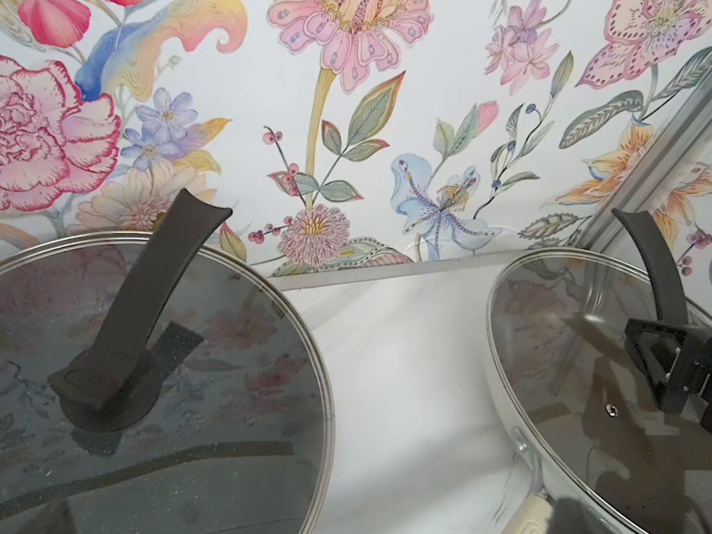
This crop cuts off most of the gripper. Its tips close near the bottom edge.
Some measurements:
- the pot lid located at (691,486) left/right from fingers: Right by 30.4 centimetres.
- gripper advance to level with the pot lid located at (691,486): 20.2 centimetres.
